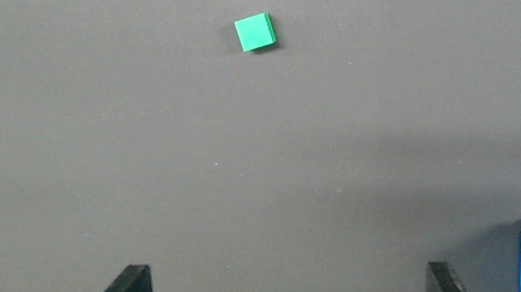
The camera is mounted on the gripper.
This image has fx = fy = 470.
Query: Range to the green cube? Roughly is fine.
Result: approx. 21 inches
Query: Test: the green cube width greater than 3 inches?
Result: nope
